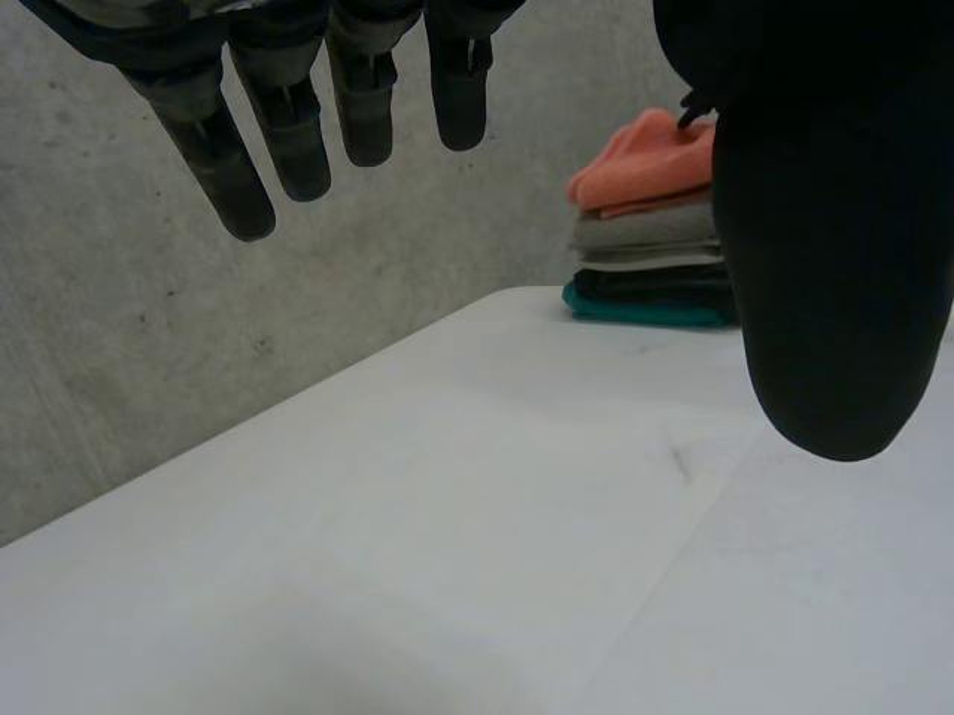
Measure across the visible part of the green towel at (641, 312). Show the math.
Real size ≈ 18.9 cm
Endpoints: (564, 299), (720, 327)
Size in the image = √((720 - 564)² + (327 - 299)²) = 158 px
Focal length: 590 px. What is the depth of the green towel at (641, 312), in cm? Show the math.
Distance = focal length · real size / size in the image = 590 · 18.9 / 158 = 70.6 cm
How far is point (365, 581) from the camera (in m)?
0.359
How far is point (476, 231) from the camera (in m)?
0.964
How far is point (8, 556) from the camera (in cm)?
51.8
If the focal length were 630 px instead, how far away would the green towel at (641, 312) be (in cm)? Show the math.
Distance = focal length · real size / size in the image = 630 · 18.9 / 158 = 75.4 cm
